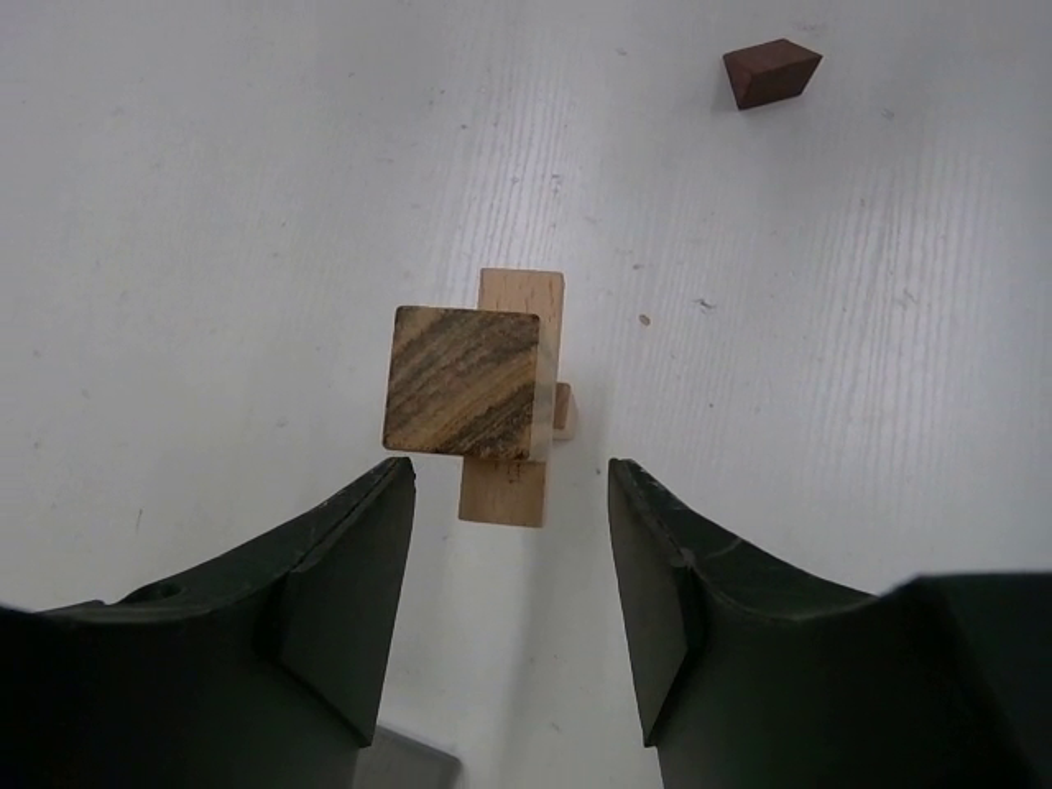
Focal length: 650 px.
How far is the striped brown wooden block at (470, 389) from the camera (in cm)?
12.6
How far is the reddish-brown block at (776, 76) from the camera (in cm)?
28.5
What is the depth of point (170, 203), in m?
0.313
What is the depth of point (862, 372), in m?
0.276
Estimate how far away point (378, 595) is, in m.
0.121
